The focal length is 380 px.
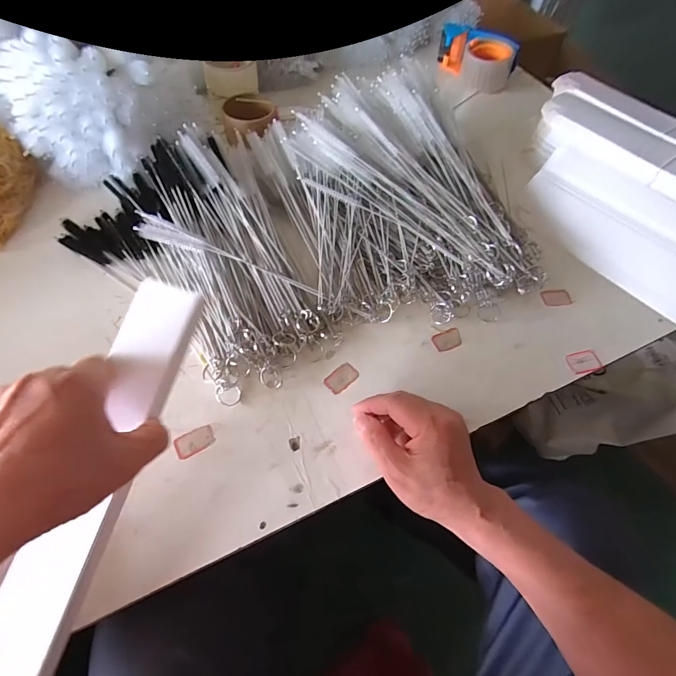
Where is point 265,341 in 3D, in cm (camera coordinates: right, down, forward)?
(-7.7, 0.3, 40.3)

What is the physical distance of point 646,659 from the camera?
0.250m

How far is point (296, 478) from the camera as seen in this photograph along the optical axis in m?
0.353

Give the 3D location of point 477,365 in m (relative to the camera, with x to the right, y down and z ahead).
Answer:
(0.154, 0.031, 0.421)

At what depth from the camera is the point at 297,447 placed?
1.211 ft

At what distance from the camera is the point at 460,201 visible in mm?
473

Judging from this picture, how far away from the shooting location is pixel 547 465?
47.27 inches

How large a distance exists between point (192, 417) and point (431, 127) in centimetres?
45.6

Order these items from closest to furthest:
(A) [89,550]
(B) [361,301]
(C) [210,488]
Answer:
(A) [89,550], (C) [210,488], (B) [361,301]

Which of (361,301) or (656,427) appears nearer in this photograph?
(361,301)

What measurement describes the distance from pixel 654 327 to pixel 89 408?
0.574 meters

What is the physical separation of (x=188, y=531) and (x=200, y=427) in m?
0.091

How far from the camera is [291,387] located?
0.397 meters

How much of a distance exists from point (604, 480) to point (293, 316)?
1111mm

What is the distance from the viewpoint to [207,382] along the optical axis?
15.27 inches

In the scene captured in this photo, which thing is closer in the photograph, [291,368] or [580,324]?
[291,368]

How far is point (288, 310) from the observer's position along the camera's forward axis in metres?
0.421

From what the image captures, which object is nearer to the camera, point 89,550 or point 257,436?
point 89,550

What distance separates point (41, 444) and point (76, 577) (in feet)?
0.402

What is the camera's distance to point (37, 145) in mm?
464

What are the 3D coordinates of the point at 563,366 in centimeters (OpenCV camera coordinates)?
(24.8, 3.1, 41.9)

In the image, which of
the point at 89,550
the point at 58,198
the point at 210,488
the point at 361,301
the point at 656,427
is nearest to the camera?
the point at 89,550

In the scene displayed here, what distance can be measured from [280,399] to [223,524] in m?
0.122
